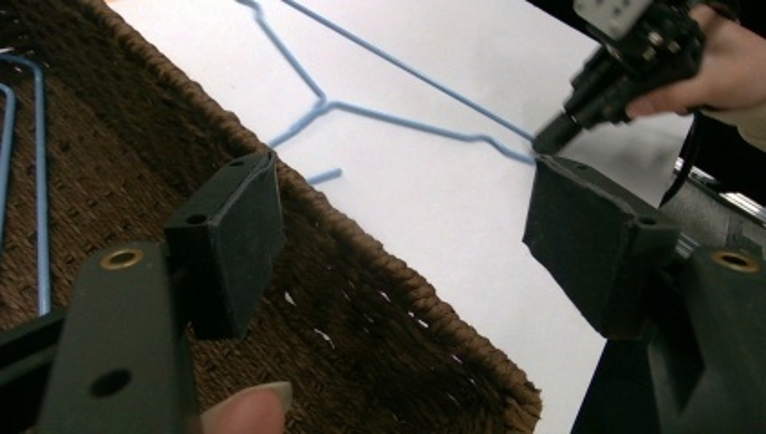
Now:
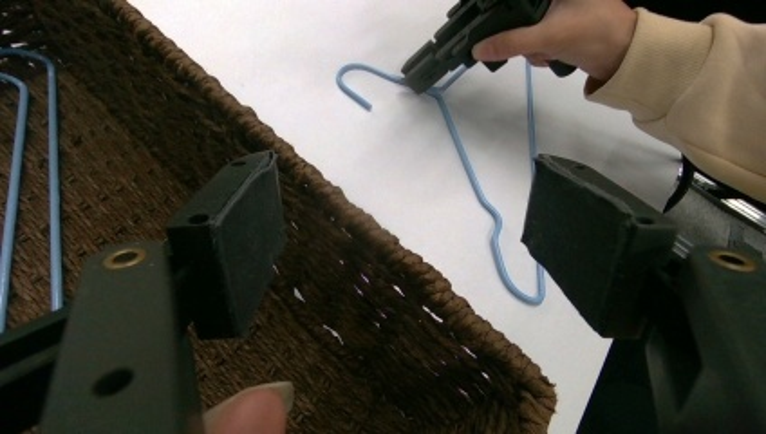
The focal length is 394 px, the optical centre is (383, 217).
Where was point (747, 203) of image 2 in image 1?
[746, 197]
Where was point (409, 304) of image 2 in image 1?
[394, 309]
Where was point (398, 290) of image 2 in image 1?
[384, 295]
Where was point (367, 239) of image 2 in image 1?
[351, 245]
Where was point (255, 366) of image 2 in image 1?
[246, 371]
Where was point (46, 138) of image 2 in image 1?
[33, 144]
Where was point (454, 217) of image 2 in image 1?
[447, 218]
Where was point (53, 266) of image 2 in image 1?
[40, 274]
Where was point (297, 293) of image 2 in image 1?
[288, 297]
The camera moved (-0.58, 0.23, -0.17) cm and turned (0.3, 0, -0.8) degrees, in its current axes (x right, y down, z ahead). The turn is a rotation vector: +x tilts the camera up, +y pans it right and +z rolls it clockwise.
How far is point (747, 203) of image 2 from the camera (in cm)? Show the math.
In image 1: (746, 197)
Lens distortion: small
Corrected for the turn = (746, 197) rotated by (-0.3, 0, 0.8) degrees = (746, 204)
Shift in x = 746 − 747 = -1 px, too small to triangulate
Estimated depth ≈ 137.1 cm
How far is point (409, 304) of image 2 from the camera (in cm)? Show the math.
In image 1: (394, 309)
Lens distortion: small
Corrected for the turn = (394, 309) rotated by (-0.3, 0, 0.8) degrees = (393, 311)
Shift in x = 393 − 409 = -16 px
Pixels from centre = 393 − 383 = 10 px
Depth = (focal length × move right − pixels from centre × move ahead) / shift = (394 × (-0.58) − 10 × (-0.17)) / (-16) = (-228.52 − (-1.7)) / (-16) = -226.82 / (-16) = 14.2 cm
